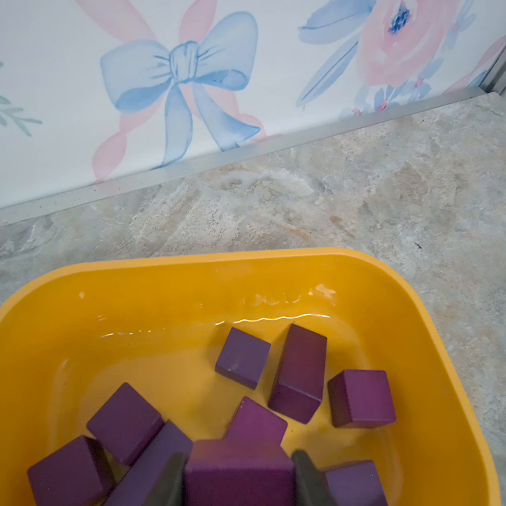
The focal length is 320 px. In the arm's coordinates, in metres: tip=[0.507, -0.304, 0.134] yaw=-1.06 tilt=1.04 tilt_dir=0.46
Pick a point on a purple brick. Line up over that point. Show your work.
Purple brick: at (239, 480)
Going straight down, the gripper lands at: (240, 461)
Error right in the image ≈ -0.002 m
Error up in the image ≈ -0.006 m
Image right, in the arm's axes = (cos(yaw), sin(yaw)) = (cos(-1.06), sin(-1.06)) = (0.489, -0.872)
Image up, in the arm's axes = (-sin(yaw), cos(yaw)) = (0.872, 0.489)
Move = error right * image right + error up * image up = -0.002 * (0.489, -0.872) + (-0.006) * (0.872, 0.489) = (-0.006, -0.001) m
Target = tip + move = (0.507, -0.304) + (-0.006, -0.001) = (0.501, -0.305) m
Distance to move = sqrt((-0.006)^2 + (-0.001)^2) = 0.006 m
Already lined up (within 0.02 m)? 0.006 < 0.02, so yes
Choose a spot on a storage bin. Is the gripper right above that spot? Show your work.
Storage bin: at (1, 368)
Going straight down, the gripper lands at: (240, 461)
Error right in the image ≈ -0.117 m
Error up in the image ≈ 0.044 m
Image right, in the arm's axes = (cos(yaw), sin(yaw)) = (cos(-1.06), sin(-1.06)) = (0.489, -0.872)
Image up, in the arm's axes = (-sin(yaw), cos(yaw)) = (0.872, 0.489)
Move = error right * image right + error up * image up = -0.117 * (0.489, -0.872) + 0.044 * (0.872, 0.489) = (-0.019, 0.124) m
Target = tip + move = (0.507, -0.304) + (-0.019, 0.124) = (0.488, -0.180) m
Distance to move = sqrt((-0.019)^2 + 0.124^2) = 0.125 m
Lined up (within 0.02 m)? 0.125 >= 0.02, so no
